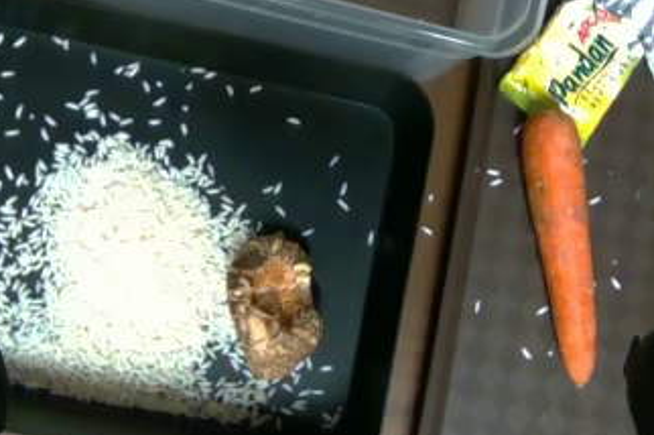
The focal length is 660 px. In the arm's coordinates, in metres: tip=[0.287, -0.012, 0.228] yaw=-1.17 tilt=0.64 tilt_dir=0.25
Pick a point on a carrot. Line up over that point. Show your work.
Carrot: pixel (551, 143)
Spot straight below the gripper: (265, 284)
Offset right in the picture ≈ 0.137 m
Offset up in the picture ≈ 0.069 m
Picture right, in the arm's axes = (cos(yaw), sin(yaw)) = (cos(-1.17), sin(-1.17)) = (0.390, -0.921)
Picture up, in the arm's axes = (-sin(yaw), cos(yaw)) = (0.921, 0.390)
Move = offset right × picture right + offset up × picture up = 0.137 × (0.390, -0.921) + 0.069 × (0.921, 0.390) = (0.117, -0.099) m
New position = tip + move = (0.287, -0.012) + (0.117, -0.099) = (0.404, -0.111) m
Length of the move = √(0.117² + (-0.099)²) = 0.153 m
Lined up before the move (within 0.02 m)? 0.153 ≥ 0.02, so no
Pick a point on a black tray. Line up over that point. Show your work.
Black tray: pixel (362, 108)
Spot straight below the gripper: (265, 284)
Offset right in the picture ≈ 0.049 m
Offset up in the picture ≈ 0.089 m
Picture right, in the arm's axes = (cos(yaw), sin(yaw)) = (cos(-1.17), sin(-1.17)) = (0.390, -0.921)
Picture up, in the arm's axes = (-sin(yaw), cos(yaw)) = (0.921, 0.390)
Move = offset right × picture right + offset up × picture up = 0.049 × (0.390, -0.921) + 0.089 × (0.921, 0.390) = (0.101, -0.010) m
New position = tip + move = (0.287, -0.012) + (0.101, -0.010) = (0.388, -0.022) m
Length of the move = √(0.101² + (-0.010)²) = 0.101 m
Lined up before the move (within 0.02 m)? 0.101 ≥ 0.02, so no
